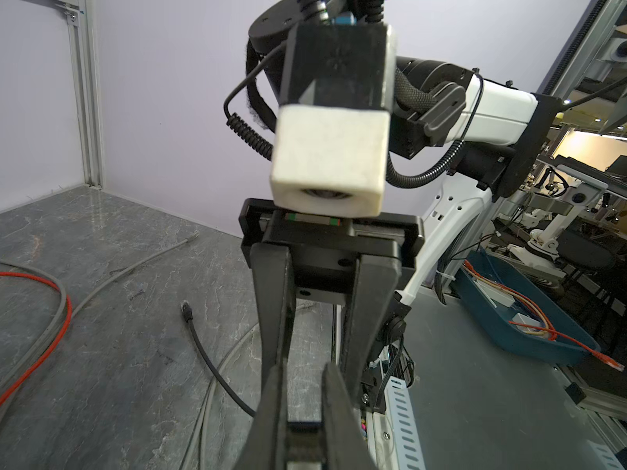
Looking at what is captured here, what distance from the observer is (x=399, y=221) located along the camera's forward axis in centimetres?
14.4

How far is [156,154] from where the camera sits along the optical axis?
68.8cm

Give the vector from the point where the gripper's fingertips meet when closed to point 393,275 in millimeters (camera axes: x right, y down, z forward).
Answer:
(44, -32, 34)

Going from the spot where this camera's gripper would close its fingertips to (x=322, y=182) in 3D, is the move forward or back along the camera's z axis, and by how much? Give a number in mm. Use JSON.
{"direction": "back", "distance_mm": 21}

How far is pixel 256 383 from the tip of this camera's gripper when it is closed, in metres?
0.339

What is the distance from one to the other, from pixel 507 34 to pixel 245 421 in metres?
0.791

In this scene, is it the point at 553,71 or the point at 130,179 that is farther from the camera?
the point at 130,179

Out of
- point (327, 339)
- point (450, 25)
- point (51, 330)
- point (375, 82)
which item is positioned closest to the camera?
point (375, 82)

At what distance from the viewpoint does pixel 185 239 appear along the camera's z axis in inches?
23.71

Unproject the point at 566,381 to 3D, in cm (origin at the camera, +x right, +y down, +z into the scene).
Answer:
(54.5, 29.7, 61.0)

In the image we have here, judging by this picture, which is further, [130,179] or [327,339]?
[130,179]

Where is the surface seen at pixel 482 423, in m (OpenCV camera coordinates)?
(0.276, 0.289, 0.456)

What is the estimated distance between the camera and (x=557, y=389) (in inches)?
22.91

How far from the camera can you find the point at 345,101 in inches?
2.56

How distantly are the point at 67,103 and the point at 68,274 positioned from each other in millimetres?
438

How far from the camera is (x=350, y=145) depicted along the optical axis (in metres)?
0.068

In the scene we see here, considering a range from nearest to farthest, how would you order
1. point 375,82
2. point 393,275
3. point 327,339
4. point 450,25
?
1. point 375,82
2. point 393,275
3. point 327,339
4. point 450,25

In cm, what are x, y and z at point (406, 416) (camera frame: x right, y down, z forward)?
(14.1, 26.1, 42.1)

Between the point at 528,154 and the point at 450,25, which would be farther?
the point at 450,25

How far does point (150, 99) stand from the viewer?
636mm

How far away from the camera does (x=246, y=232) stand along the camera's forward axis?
0.492 feet

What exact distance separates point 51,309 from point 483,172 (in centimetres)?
65.6

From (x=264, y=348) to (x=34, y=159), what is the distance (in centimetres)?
78.3

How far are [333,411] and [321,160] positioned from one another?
0.205 ft

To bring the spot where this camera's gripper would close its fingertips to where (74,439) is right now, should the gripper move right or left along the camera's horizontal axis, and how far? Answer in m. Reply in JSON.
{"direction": "left", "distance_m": 0.251}

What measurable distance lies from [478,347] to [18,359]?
2.623 feet

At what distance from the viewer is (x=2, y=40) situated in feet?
1.488
